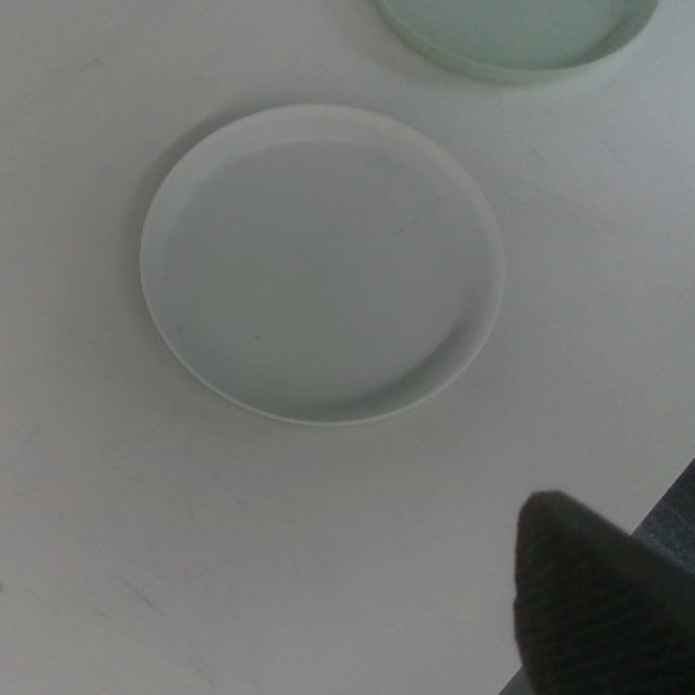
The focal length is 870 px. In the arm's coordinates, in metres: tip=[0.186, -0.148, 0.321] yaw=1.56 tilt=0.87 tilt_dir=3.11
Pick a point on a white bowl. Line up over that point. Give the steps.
White bowl: pixel (323, 261)
Spot straight below the gripper: below the image
Gap right in the image ≈ 0.053 m
Gap up in the image ≈ 0.234 m
Image right, in the arm's axes = (cos(yaw), sin(yaw)) = (cos(1.56), sin(1.56)) = (0.011, 1.000)
Image up, in the arm's axes = (-sin(yaw), cos(yaw)) = (-1.000, 0.011)
Move = gap right · image right + gap up · image up = 0.053 · (0.011, 1.000) + 0.234 · (-1.000, 0.011) = (-0.233, 0.056) m
Goal = tip + move = (0.186, -0.148) + (-0.233, 0.056) = (-0.047, -0.092) m
Distance to move = √((-0.233)² + 0.056²) = 0.240 m
Lined up before the move (within 0.02 m)? 0.240 ≥ 0.02, so no
